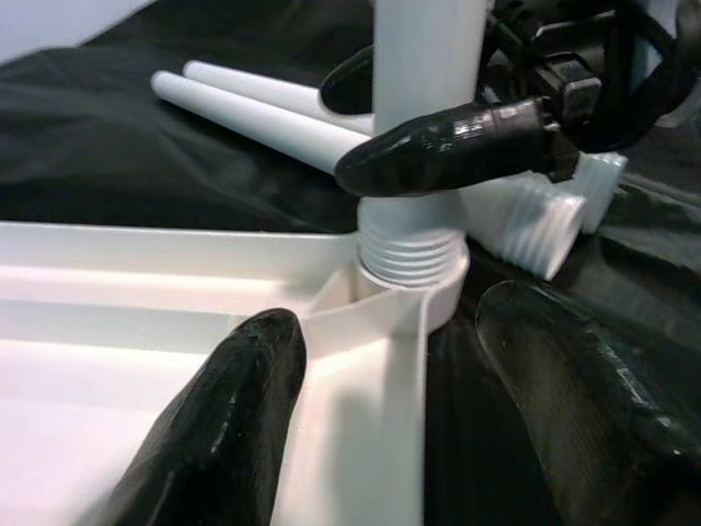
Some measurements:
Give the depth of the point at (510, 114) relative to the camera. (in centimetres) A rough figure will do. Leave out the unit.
14
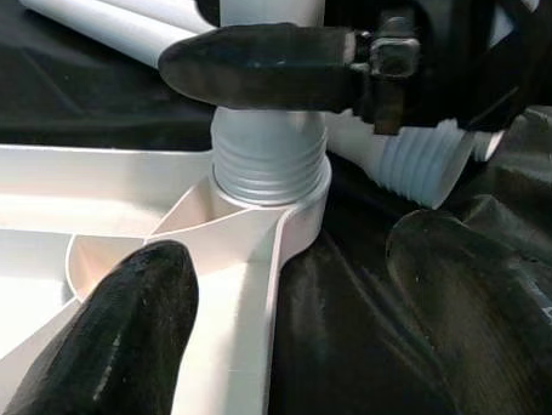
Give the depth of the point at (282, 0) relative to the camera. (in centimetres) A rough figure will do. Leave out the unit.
14
